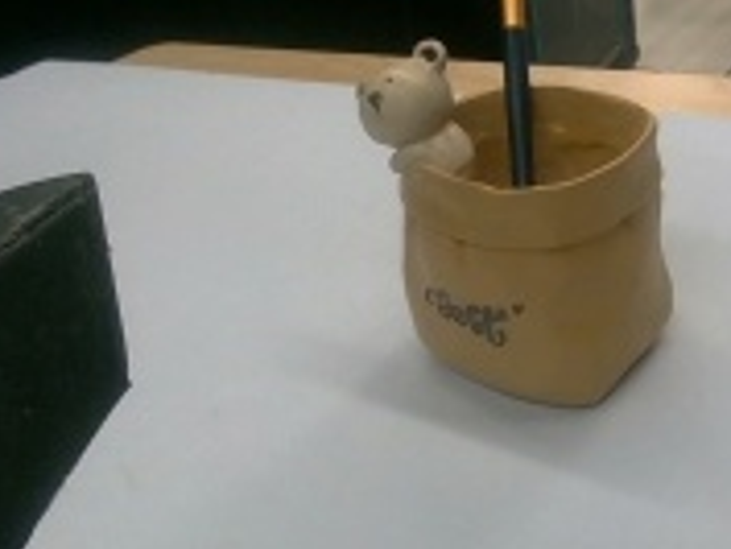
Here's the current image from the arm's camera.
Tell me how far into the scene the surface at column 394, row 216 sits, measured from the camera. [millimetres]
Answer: About 403 millimetres
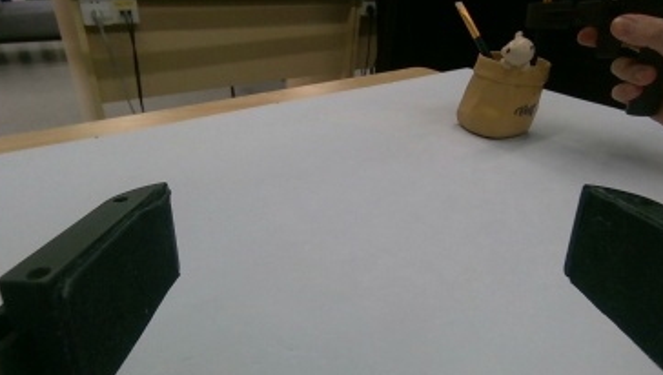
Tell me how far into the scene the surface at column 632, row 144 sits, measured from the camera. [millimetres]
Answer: About 434 millimetres
